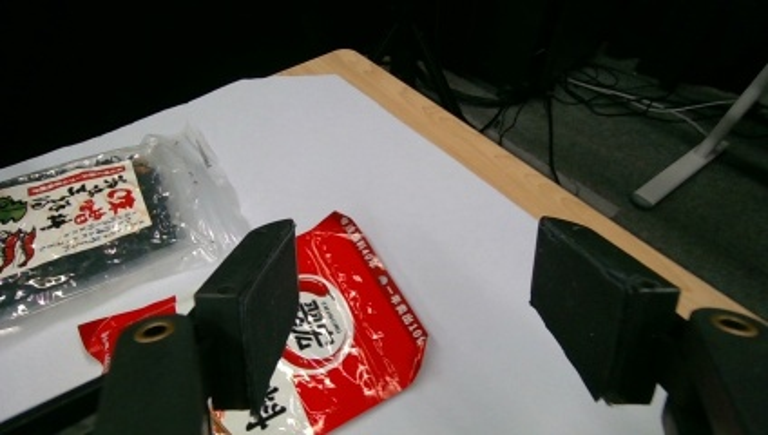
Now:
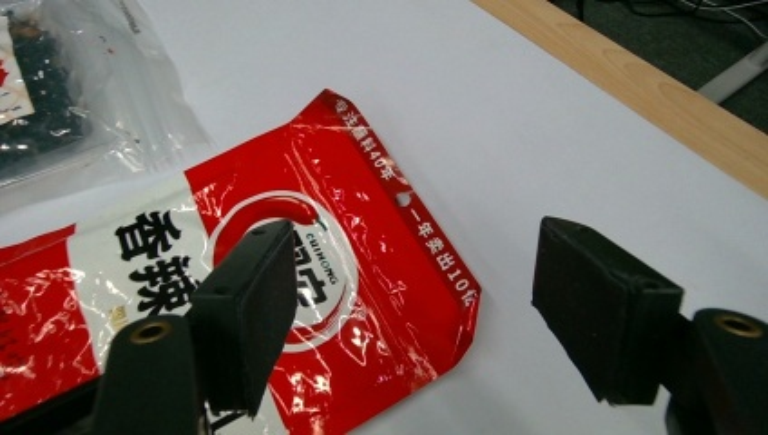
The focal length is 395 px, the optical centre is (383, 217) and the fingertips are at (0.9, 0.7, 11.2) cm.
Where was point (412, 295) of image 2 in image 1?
[387, 340]
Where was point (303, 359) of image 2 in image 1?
[317, 379]
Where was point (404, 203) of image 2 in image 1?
[383, 283]
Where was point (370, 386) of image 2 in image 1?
[360, 396]
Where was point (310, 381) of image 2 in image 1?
[322, 392]
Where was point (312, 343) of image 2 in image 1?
[323, 369]
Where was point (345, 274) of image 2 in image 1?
[345, 327]
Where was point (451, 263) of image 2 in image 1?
[411, 320]
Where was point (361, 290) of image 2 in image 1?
[355, 337]
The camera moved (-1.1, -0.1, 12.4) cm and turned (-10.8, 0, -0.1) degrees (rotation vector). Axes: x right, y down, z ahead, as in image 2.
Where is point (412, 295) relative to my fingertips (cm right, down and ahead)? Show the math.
Match in image 1: (387, 340)
Lens distortion: small
Without the rotation = (387, 340) rotated by (10.8, 0, 0.1) degrees = (387, 262)
Parallax in y = 262 - 295 = -33 px
Pixels from centre = 262 - 217 = 45 px
Depth = (focal length * move down - pixels from centre * move ahead) / parallax = (395 * (-0.1) - 45 * 12.4) / (-33) = (-39.5 - 558) / (-33) = -597.5 / (-33) = 18.1 cm
Right of the camera = (x - centre x) * depth / focal length = (412 - 383) * 18.1 / 395 = 1.3 cm
Down from the camera = (y - centre y) * depth / focal length = (295 - 217) * 18.1 / 395 = 3.6 cm
From the fingertips = (right, down, depth) - fingertips = (1.3, 3.6, 18.1) - (0.9, 0.7, 11.2) = (0.4, 2.9, 6.9) cm
Between the fingers? no
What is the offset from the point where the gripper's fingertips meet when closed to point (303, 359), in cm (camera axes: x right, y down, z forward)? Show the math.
Match in image 1: (317, 379)
Lens distortion: small
Without the rotation = (317, 379) rotated by (10.8, 0, 0.1) degrees = (320, 297)
Parallax in y = 297 - 359 = -62 px
Pixels from centre = 297 - 217 = 80 px
Depth = (focal length * move down - pixels from centre * move ahead) / parallax = (395 * (-0.1) - 80 * 12.4) / (-62) = (-39.5 - 992) / (-62) = -1031.5 / (-62) = 16.6 cm
Right of the camera = (x - centre x) * depth / focal length = (303 - 383) * 16.6 / 395 = -3.4 cm
Down from the camera = (y - centre y) * depth / focal length = (359 - 217) * 16.6 / 395 = 6.0 cm
From the fingertips = (right, down, depth) - fingertips = (-3.4, 6.0, 16.6) - (0.9, 0.7, 11.2) = (-4.3, 5.3, 5.4) cm
Between the fingers? no
